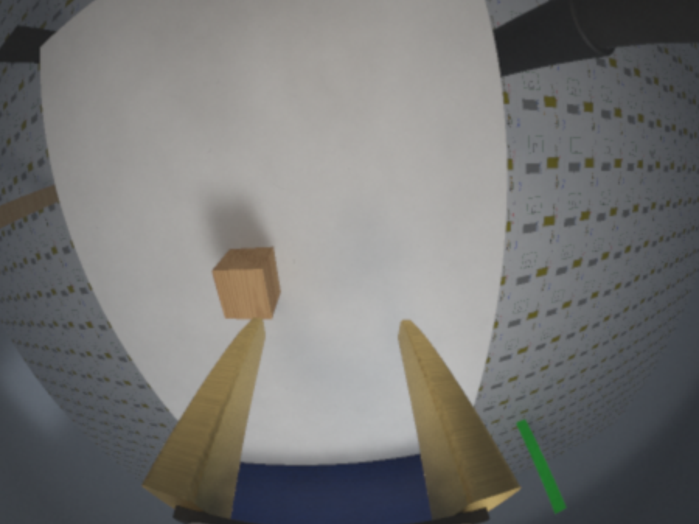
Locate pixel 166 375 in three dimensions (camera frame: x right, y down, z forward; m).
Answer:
(-0.289, 0.185, 0.363)

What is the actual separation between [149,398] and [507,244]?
2.83 metres

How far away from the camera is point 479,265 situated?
294 mm

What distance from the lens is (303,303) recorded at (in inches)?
12.03

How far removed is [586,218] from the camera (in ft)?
4.05

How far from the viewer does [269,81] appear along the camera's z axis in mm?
207

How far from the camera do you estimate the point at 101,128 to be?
20.3cm

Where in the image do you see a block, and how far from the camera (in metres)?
(247, 283), 0.237 metres

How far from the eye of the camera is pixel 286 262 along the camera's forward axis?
0.28 m

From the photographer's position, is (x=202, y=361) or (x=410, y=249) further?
(x=202, y=361)

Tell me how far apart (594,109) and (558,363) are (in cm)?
184.9

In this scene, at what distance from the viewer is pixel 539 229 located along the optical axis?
1.25 metres

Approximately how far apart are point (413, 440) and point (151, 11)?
2.424ft

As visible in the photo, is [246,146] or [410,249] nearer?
[246,146]

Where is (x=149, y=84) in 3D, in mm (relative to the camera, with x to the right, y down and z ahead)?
(-199, -175, 193)

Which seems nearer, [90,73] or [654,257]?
[90,73]

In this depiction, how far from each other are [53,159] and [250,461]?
2.162 feet

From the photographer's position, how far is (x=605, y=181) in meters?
1.14
